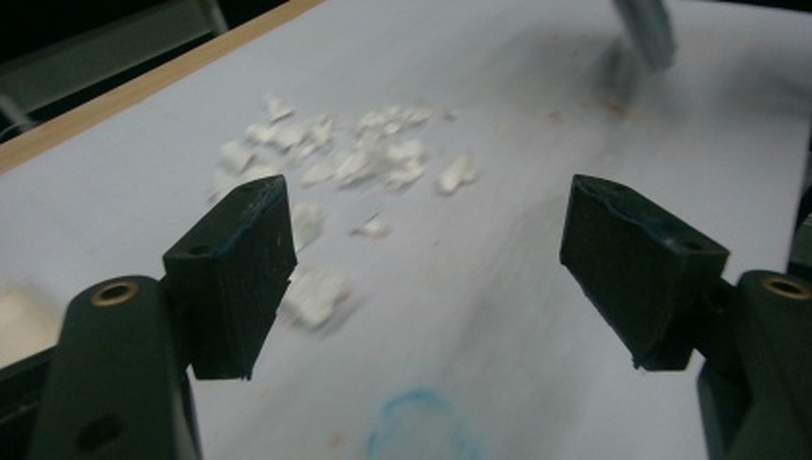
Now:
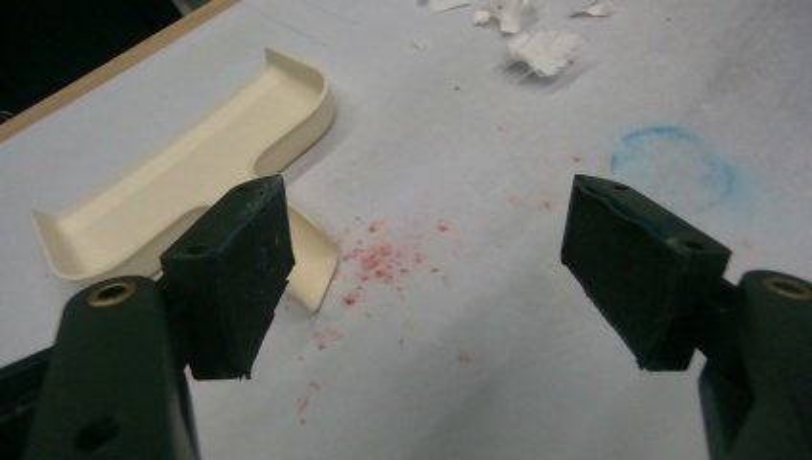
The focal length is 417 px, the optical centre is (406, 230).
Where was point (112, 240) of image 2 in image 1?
out of view
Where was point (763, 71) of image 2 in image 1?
[507, 316]
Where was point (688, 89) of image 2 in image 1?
[446, 337]
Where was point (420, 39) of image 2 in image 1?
hidden
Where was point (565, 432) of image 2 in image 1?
out of view
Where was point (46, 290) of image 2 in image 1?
out of view
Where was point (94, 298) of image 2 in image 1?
on the gripper
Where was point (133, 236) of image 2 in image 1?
out of view
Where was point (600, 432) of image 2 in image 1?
out of view
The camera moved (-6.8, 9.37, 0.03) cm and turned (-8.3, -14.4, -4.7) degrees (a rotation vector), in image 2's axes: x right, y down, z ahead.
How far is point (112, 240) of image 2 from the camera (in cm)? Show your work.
Same point in image 1: out of view, so can't triangulate
Depth ≈ 23.1 cm
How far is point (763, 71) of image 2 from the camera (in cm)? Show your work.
Same point in image 1: (507, 316)
Lens distortion: small
Corrected for the turn = (507, 316) rotated by (8.3, 14.4, 4.7) degrees = (618, 272)
Parallax in y = 272 − 71 = 201 px
Pixels from centre = 272 − 230 = 42 px
Depth = (focal length × move down − pixels from centre × move ahead) / parallax = (417 × 9.37 − 42 × 0.03) / 201 = (3907.29 − 1.26) / 201 = 3906.03 / 201 = 19.4 cm
